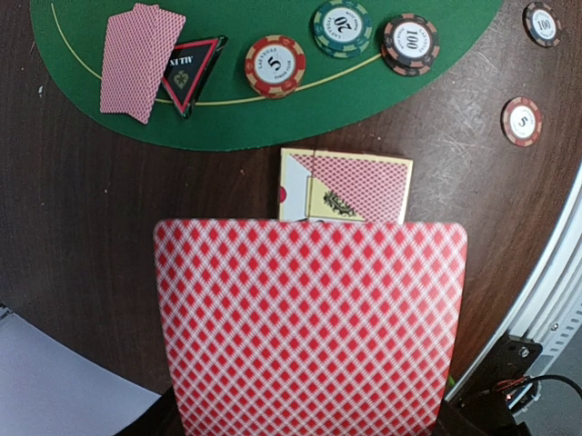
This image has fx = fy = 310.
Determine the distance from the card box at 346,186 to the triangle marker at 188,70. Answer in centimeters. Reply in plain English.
Just about 14.3 cm.
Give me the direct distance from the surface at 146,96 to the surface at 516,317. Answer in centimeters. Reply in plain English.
About 39.8 cm, straight-line.
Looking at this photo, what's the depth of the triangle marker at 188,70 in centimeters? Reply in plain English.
Depth: 19.4 cm.
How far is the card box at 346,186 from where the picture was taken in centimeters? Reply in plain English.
Its depth is about 20.6 cm.
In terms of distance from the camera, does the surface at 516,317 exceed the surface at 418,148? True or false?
True
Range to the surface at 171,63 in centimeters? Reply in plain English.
19.2 cm from the camera.
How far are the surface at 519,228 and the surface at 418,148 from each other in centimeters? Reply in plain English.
I get 12.2 cm.
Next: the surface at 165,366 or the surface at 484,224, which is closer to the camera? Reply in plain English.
The nearer one is the surface at 484,224.
